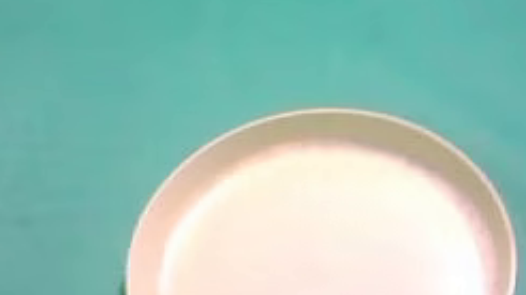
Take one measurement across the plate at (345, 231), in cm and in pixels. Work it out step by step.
Actual span: about 18.3 cm
Edges: (126, 275), (517, 260)
Span in the image = sqrt((517 - 126)^2 + (275 - 260)^2) = 391 px
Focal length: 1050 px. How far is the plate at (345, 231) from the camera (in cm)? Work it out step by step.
Depth = focal length * actual span / span in the image = 1050 * 18.3 / 391 = 49.1 cm
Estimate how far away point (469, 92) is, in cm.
58.0
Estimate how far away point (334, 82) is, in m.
0.601
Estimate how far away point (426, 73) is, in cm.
59.5
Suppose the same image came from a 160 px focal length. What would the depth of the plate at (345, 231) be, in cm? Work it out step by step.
Depth = focal length * actual span / span in the image = 160 * 18.3 / 391 = 7.5 cm
